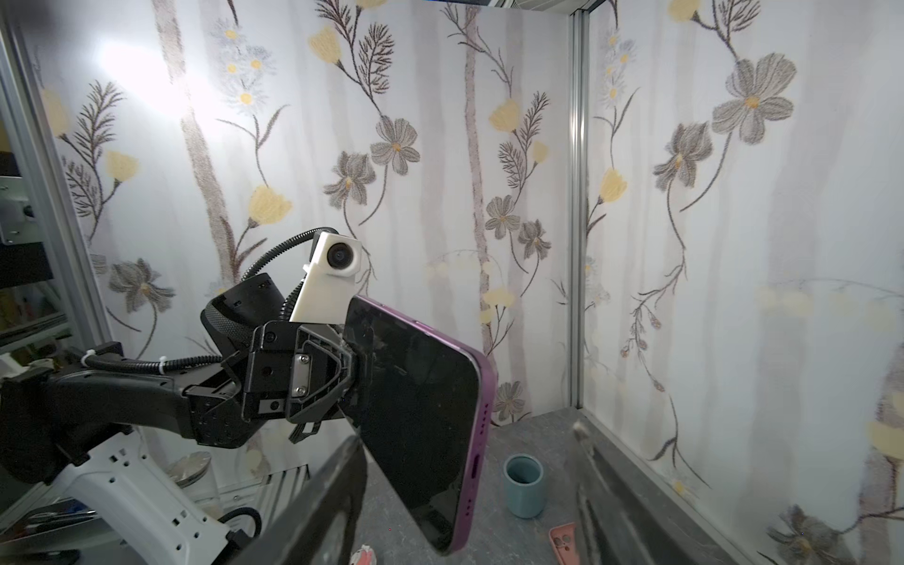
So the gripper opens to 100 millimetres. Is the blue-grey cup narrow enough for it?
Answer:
yes
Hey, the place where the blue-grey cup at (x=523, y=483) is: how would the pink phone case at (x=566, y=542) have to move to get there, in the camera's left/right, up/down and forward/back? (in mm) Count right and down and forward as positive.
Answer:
-56, -38, 92
